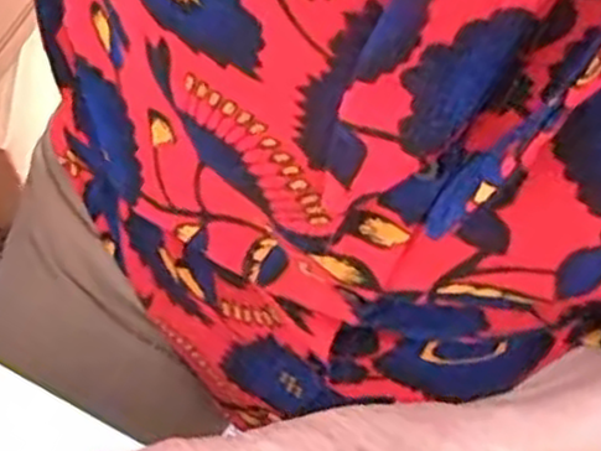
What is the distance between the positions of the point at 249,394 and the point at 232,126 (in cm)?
20.9

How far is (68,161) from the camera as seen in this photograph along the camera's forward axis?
18.14 inches

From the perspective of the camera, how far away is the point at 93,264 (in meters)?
0.522

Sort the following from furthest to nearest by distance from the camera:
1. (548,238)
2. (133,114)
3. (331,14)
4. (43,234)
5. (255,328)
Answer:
(43,234)
(255,328)
(133,114)
(548,238)
(331,14)

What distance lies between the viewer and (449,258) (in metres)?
0.309

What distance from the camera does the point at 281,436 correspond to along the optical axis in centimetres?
25.0

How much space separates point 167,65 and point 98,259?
26.1 cm

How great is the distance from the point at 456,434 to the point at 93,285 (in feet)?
1.025

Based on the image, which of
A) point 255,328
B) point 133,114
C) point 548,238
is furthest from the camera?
point 255,328

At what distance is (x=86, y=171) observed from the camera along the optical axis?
1.518ft

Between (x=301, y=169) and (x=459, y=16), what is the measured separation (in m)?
0.085

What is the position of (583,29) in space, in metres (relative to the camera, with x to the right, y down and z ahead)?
(0.072, -0.051, 0.242)

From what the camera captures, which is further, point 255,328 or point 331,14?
point 255,328

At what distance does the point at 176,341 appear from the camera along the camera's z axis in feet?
1.526

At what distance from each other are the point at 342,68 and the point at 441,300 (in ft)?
0.335

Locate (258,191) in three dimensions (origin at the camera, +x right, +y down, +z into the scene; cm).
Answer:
(-1.6, -1.2, 31.6)

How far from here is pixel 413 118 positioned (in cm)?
26.3

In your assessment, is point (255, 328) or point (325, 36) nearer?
point (325, 36)

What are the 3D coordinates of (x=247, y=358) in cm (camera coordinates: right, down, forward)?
(-2.9, 6.8, 44.8)

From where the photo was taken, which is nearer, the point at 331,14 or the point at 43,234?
the point at 331,14

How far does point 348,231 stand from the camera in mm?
318

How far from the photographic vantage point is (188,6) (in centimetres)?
26.1

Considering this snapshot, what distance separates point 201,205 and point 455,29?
14.3 centimetres
